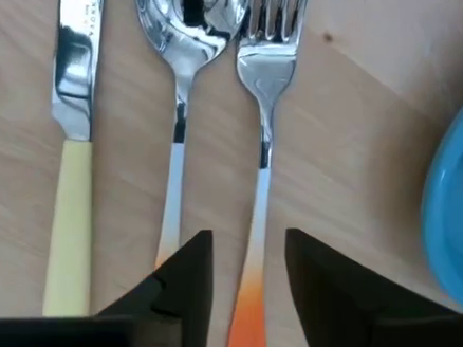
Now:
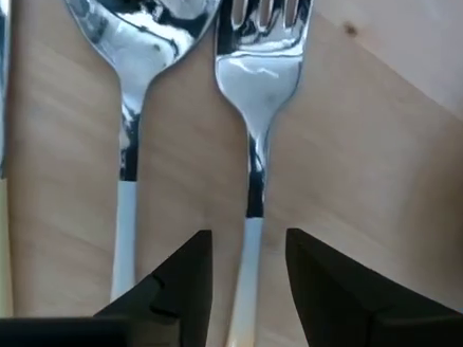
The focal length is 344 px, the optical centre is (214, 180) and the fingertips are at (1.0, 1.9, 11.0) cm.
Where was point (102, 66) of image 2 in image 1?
[161, 64]
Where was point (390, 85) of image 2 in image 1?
[356, 76]
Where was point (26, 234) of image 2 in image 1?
[103, 185]
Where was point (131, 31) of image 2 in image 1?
[189, 40]
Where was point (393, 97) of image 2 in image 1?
[358, 85]
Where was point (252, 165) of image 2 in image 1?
[262, 136]
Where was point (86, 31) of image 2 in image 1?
[154, 40]
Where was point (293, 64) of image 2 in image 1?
[289, 61]
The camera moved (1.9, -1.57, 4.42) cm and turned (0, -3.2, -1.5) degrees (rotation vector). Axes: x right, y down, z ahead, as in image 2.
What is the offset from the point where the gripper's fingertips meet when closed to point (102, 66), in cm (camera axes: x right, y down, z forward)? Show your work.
Same point in image 1: (161, 64)
Lens distortion: small
With the camera's turn undone = (161, 64) rotated by (0, 3.2, 1.5) degrees = (184, 64)
Disparity in x = 184 − 102 = 82 px
Pixels from centre = 184 − 214 = -30 px
Depth = (focal length × move right − pixels from centre × move ahead) ÷ disparity = (344 × 1.9 − (-30) × 4.42) ÷ 82 = (653.6 − (-132.6)) ÷ 82 = 786.2 ÷ 82 = 9.6 cm
Right of the camera = (x − centre x) × depth ÷ focal length = (102 − 214) × 9.6 ÷ 344 = -3.1 cm
Down from the camera = (y − centre y) × depth ÷ focal length = (66 − 180) × 9.6 ÷ 344 = -3.2 cm
From the fingertips = (right, down, depth) − fingertips = (-3.1, -3.2, 9.6) − (1.0, 1.9, 11.0) = (-4.1, -5.1, -1.4) cm
Would the fingertips close on that exact spot? no
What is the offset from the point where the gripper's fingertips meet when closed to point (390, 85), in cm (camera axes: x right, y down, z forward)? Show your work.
Same point in image 1: (356, 76)
Lens distortion: small
With the camera's turn undone = (356, 76) rotated by (0, 3.2, 1.5) degrees = (382, 77)
Disparity in x = 382 − 390 = -8 px, too small to triangulate
Depth ≈ 10.7 cm
Right of the camera = (x − centre x) × depth ÷ focal length = (390 − 214) × 10.7 ÷ 344 = 5.5 cm
Down from the camera = (y − centre y) × depth ÷ focal length = (85 − 180) × 10.7 ÷ 344 = -3.0 cm
From the fingertips = (right, down, depth) − fingertips = (5.5, -3.0, 10.7) − (1.0, 1.9, 11.0) = (4.5, -4.9, -0.3) cm
Would the fingertips close on that exact spot? no
